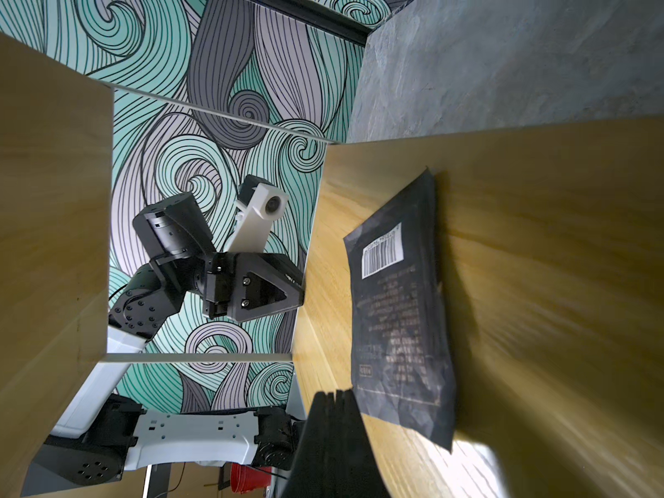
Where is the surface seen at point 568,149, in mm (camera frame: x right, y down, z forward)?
(63, -25, 75)

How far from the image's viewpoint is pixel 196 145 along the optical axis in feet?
2.039

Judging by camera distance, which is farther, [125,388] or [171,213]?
[125,388]

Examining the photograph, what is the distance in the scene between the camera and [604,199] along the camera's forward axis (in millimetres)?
67

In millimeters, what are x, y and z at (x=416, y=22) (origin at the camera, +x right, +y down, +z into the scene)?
(126, -319, 418)

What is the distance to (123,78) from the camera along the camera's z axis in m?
0.540

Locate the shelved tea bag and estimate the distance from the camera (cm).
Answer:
[398,310], 12.6 cm

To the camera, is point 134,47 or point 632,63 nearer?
point 632,63

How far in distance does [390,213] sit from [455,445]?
0.303 ft

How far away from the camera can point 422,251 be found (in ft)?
0.382

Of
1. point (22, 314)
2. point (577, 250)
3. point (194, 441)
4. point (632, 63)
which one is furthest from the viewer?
point (194, 441)

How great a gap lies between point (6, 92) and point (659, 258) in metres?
0.210

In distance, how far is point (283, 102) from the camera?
0.635m

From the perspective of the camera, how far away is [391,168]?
0.156 metres

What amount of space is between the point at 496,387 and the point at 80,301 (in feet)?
0.754

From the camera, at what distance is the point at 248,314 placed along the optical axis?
0.973 ft

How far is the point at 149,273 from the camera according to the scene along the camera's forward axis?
369 millimetres

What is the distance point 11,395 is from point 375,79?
58.9cm
